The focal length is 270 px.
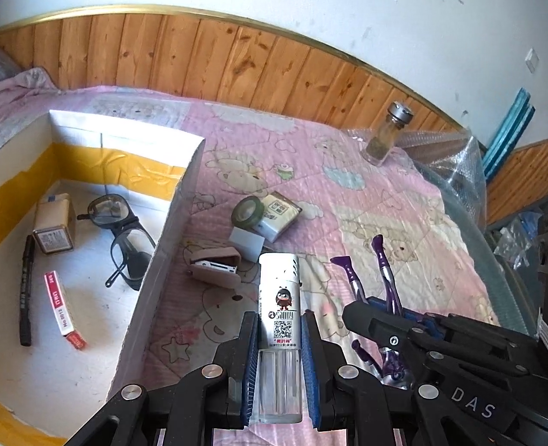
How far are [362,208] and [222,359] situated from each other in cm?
46.8

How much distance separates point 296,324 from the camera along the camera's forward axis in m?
0.11

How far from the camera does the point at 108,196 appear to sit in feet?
0.97

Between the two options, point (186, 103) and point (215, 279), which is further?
point (186, 103)

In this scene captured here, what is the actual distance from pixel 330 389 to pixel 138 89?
719mm

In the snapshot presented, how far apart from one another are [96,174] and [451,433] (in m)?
0.39

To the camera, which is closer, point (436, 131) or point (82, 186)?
point (82, 186)

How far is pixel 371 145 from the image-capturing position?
26.80 inches

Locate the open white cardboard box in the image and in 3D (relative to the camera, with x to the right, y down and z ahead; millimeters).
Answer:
(160, 241), at (-77, 11, 168)

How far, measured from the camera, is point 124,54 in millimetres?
475

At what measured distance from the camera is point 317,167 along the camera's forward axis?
1.800 feet

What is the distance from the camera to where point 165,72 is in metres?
0.54

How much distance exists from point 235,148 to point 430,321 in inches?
17.62

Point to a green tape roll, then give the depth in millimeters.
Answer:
(246,211), 355 millimeters

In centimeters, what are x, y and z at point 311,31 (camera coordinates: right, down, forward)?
(8.8, -47.6, 53.1)

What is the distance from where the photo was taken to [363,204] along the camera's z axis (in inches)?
20.35

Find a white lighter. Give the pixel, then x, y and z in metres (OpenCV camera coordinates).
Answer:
[280,310], at (0.003, 0.038, 0.113)

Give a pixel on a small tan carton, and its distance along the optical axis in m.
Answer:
[53,225], 0.212 m

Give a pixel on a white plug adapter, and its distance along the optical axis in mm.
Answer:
[246, 241], 323 mm

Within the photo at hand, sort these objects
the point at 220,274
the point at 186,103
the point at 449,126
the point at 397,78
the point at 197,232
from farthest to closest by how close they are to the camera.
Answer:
1. the point at 449,126
2. the point at 397,78
3. the point at 186,103
4. the point at 197,232
5. the point at 220,274

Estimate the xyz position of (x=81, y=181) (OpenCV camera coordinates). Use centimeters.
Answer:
(-26.5, -6.4, 29.6)

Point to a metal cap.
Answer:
(401, 112)

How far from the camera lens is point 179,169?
28.6cm
